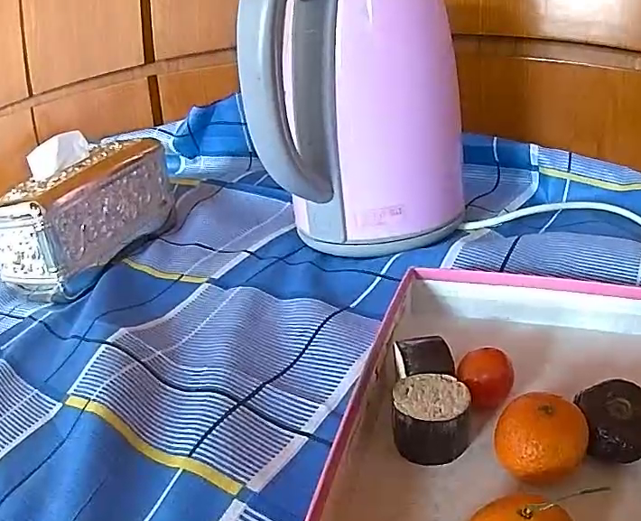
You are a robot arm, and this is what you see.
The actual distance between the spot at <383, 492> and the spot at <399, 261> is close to 215 mm.
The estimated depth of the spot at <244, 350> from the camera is 330 mm.
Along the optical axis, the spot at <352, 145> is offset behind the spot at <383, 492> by 181 mm.
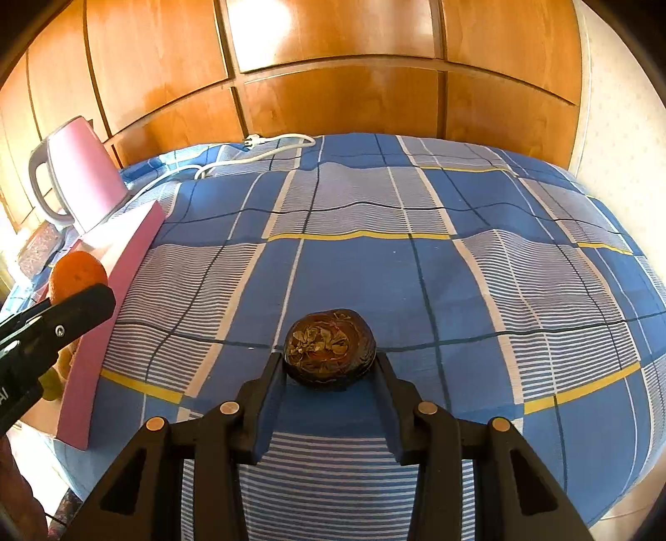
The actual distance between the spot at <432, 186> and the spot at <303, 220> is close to 157 mm.
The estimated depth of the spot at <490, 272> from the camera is 163 mm.
